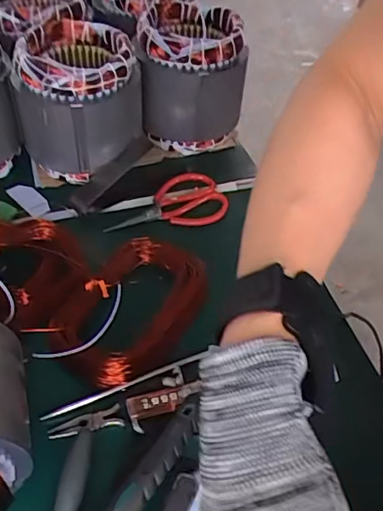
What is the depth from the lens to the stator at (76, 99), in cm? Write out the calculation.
Opposite edges: (66, 18), (66, 180)
True size across the view ≈ 20.4 cm
Apparent size = 180 - 18 = 162 px
Focal length ≈ 520 px
Distance = focal length * true size / apparent size = 520 * 20.4 / 162 = 65.5 cm
